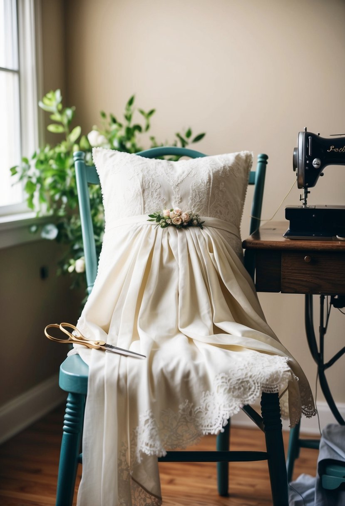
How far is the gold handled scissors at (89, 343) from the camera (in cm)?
115.1
